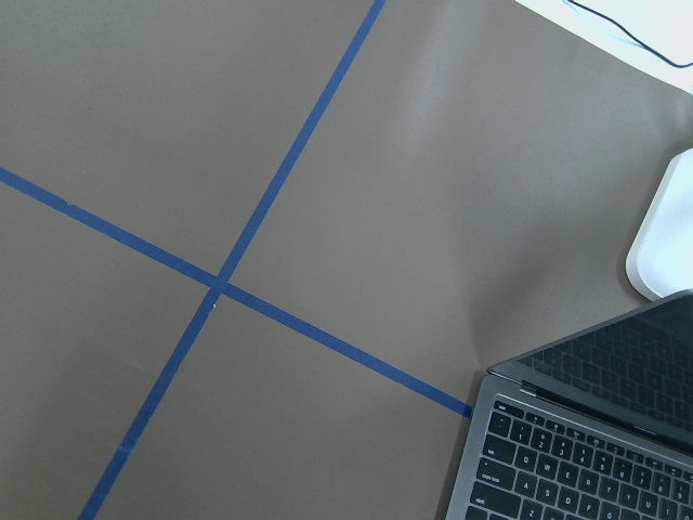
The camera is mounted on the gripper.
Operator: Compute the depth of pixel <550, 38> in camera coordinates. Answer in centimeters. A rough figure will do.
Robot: ~52 cm.
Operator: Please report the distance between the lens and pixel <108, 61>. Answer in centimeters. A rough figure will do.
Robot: ~43 cm.
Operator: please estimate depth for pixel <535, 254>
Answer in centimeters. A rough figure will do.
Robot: ~46 cm.
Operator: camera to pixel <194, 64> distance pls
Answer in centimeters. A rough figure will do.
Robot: ~44 cm.
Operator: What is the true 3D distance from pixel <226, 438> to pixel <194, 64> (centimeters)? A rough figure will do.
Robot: ~32 cm.
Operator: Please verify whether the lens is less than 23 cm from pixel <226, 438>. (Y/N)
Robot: N.
